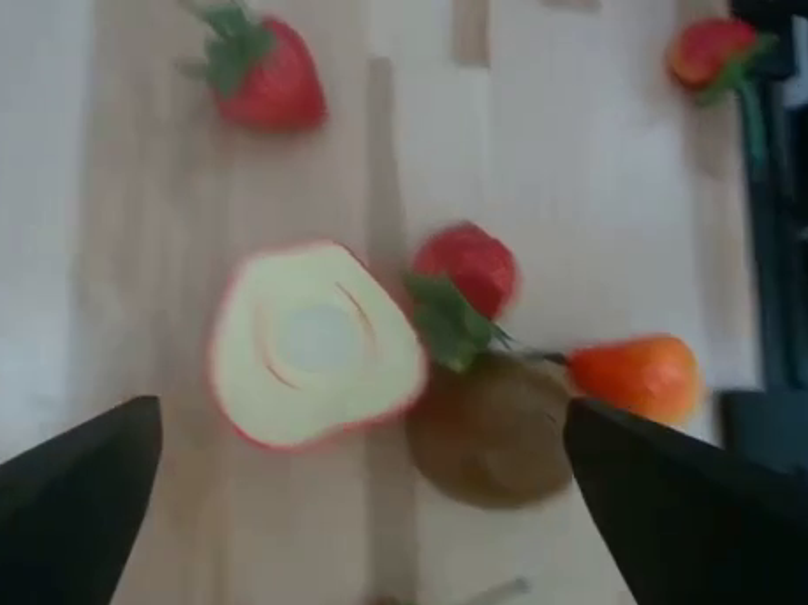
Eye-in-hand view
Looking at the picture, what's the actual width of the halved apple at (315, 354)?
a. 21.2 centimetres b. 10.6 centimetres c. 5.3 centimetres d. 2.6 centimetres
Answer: c. 5.3 centimetres
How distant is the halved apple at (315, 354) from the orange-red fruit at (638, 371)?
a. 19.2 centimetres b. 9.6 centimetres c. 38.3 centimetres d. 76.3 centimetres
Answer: b. 9.6 centimetres
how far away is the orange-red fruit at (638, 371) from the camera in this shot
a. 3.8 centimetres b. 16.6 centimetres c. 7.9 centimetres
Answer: b. 16.6 centimetres
